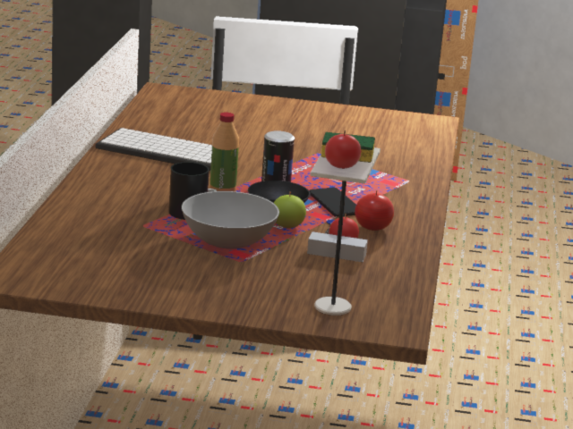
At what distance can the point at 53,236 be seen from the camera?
2.868m

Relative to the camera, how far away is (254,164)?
3.336 meters

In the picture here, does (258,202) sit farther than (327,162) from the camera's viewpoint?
Yes

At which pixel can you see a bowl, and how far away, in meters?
(229, 215), 2.969 meters

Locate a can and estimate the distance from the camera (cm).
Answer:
(277, 156), 314.4 cm

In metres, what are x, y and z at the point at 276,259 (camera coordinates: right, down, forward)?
(-0.020, 0.089, 2.839)

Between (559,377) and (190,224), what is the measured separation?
164.2 cm

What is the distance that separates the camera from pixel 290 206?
295.4 centimetres

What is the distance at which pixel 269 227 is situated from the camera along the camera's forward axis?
2849 mm

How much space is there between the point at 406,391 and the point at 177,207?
1.222m

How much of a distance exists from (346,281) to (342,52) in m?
1.592

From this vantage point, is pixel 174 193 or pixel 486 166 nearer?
pixel 174 193

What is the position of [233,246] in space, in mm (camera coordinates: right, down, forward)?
(-105, 63, 2842)

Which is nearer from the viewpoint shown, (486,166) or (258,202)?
(258,202)

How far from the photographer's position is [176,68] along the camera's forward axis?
6662mm

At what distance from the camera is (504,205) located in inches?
209.88

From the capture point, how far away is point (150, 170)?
10.663ft

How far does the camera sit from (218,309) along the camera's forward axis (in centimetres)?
261.4

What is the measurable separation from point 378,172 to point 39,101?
3.026 metres
